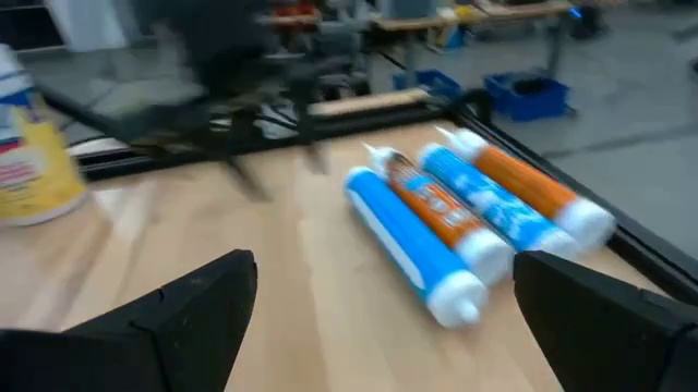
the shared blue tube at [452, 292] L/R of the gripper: right
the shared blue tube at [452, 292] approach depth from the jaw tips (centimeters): 14
